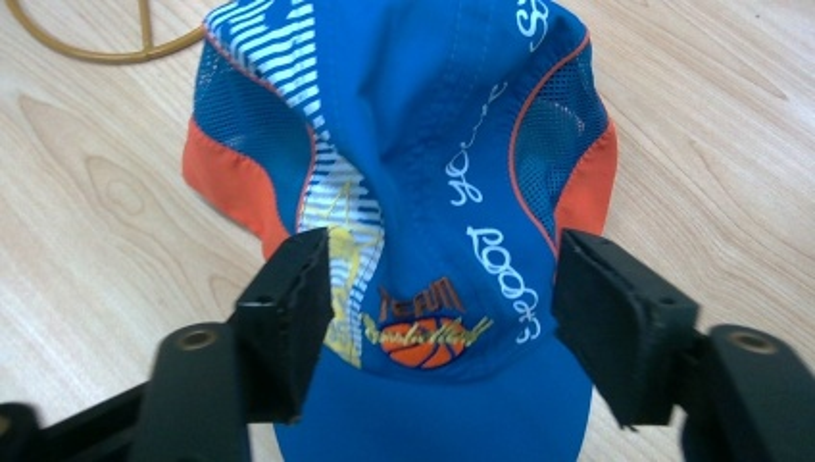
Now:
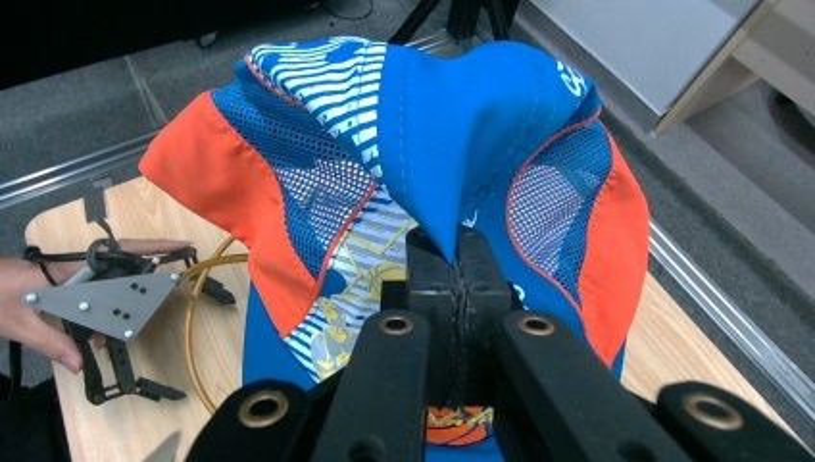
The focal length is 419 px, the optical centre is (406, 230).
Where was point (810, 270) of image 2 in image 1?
out of view
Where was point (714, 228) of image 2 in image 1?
out of view
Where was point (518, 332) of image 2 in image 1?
on the gripper
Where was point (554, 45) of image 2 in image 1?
out of view
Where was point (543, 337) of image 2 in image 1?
on the gripper
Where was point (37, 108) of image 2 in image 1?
out of view
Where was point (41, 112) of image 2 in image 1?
out of view
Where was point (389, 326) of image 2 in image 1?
on the gripper
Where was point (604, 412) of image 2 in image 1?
on the gripper
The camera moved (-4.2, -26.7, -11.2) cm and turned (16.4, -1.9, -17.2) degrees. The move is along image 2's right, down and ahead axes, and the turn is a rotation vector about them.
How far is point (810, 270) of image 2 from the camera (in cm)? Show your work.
In image 1: out of view, so can't triangulate
Depth by eye ≈ 122.1 cm
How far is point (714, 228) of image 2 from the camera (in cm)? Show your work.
In image 1: out of view, so can't triangulate
Depth by eye ≈ 127.1 cm
